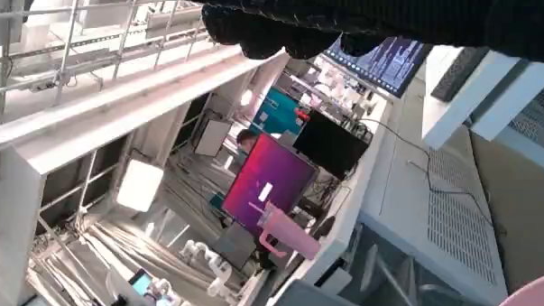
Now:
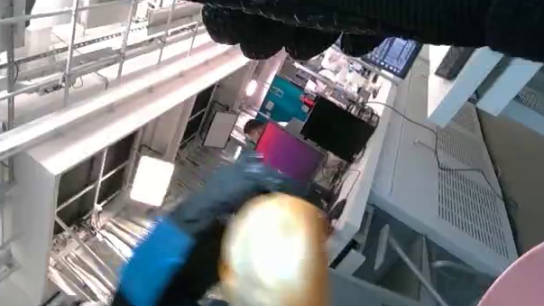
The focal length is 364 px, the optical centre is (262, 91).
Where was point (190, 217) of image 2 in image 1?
moved
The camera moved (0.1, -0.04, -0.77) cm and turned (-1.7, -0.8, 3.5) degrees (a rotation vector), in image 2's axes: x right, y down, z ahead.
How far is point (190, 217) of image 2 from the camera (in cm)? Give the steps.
Same point in image 1: it moved, so can't triangulate
Depth by eye ~ 18.5 cm
